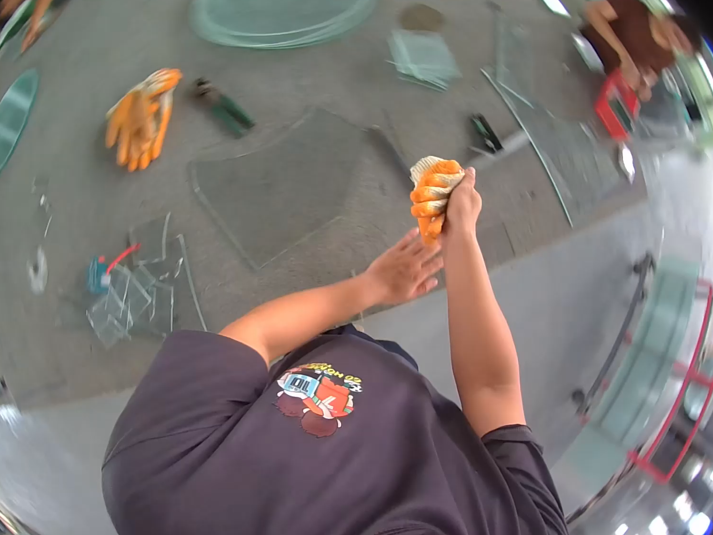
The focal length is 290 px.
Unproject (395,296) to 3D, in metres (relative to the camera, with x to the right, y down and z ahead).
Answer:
(0.069, 0.050, 0.513)

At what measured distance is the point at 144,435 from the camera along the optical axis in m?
0.12

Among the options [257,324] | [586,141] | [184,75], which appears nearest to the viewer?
[257,324]

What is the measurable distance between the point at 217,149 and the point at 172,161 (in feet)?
0.35

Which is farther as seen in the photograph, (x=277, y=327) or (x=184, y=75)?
(x=184, y=75)

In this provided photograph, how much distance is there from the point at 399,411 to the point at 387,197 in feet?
1.35

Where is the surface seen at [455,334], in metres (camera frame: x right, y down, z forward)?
(0.140, 0.092, 0.388)

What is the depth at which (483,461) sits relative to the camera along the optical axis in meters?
0.23

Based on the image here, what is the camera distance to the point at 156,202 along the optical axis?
51.0 centimetres

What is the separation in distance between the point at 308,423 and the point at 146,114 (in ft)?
2.19

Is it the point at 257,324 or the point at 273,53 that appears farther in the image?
the point at 273,53

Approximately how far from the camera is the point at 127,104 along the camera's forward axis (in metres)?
0.43

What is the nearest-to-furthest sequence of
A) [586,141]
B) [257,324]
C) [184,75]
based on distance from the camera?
[257,324]
[184,75]
[586,141]

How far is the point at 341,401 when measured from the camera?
251mm

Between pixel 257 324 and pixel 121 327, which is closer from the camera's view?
pixel 257 324

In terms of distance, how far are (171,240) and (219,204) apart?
132 millimetres

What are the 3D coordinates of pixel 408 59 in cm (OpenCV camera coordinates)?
(12.1, -44.3, 50.5)

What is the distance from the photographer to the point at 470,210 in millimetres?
414

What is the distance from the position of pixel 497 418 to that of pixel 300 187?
510mm

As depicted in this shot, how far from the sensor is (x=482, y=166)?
0.59 metres

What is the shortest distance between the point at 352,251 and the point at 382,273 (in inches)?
3.76

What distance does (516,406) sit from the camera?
29.7 cm

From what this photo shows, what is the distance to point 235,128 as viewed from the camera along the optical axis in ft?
1.69
